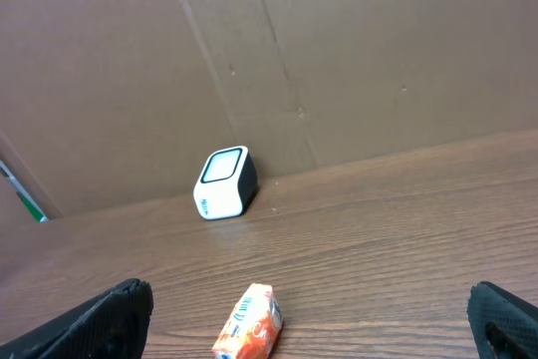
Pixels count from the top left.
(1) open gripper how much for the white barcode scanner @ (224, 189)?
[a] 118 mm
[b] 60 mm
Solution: [a] 118 mm
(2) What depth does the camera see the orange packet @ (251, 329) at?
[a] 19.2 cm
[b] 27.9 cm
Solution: [b] 27.9 cm
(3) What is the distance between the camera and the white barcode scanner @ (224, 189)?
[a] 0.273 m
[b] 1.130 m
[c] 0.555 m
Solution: [c] 0.555 m
